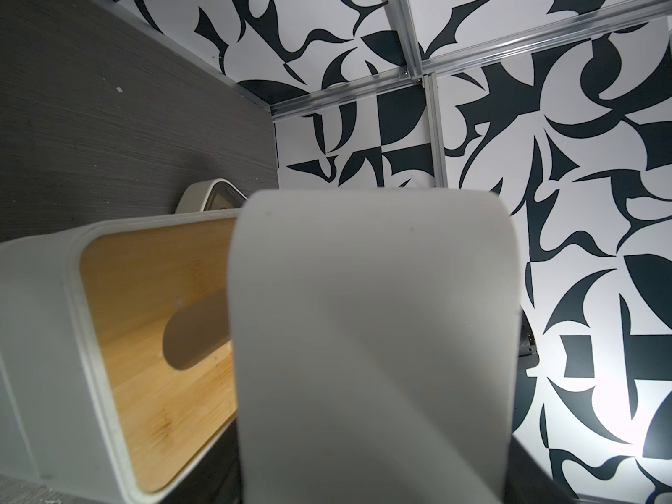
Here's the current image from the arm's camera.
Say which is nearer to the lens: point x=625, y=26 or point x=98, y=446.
Point x=98, y=446.

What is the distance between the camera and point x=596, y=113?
0.58 m.

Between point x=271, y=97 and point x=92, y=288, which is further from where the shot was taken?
Point x=271, y=97.

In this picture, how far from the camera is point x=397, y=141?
0.76 m.

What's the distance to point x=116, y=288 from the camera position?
0.13 m.

